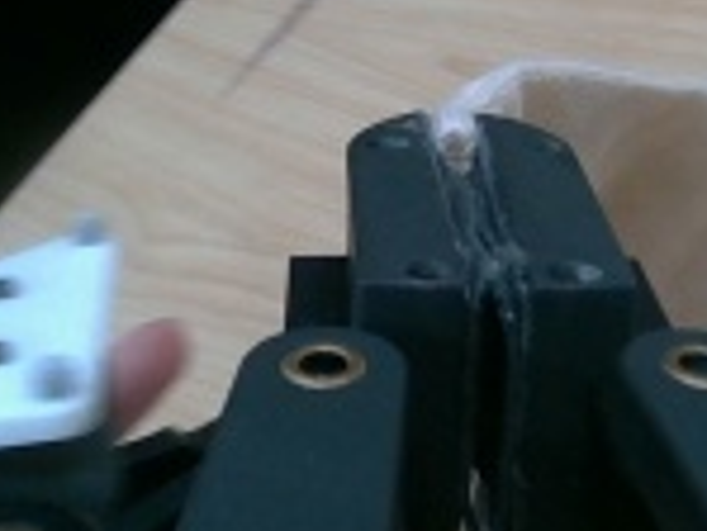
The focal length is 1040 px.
Is pixel x=661, y=386 less than 0.04 m from the camera? (Y/N)
N
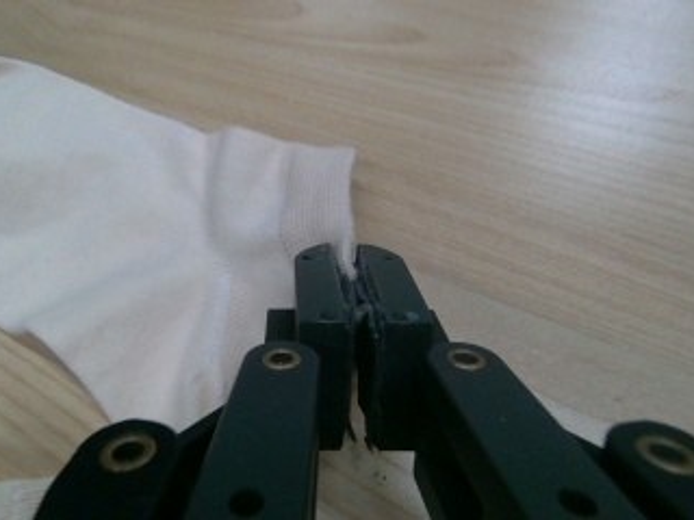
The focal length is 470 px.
Is pixel x=1, y=63 less than 0.083 m from the camera? (Y/N)
N
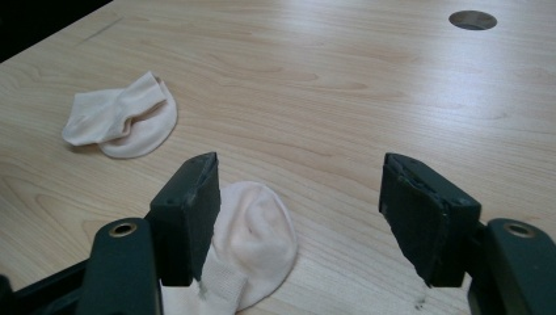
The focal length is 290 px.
Is pixel x=256, y=156 less than 0.1 m from the camera? (Y/N)
N
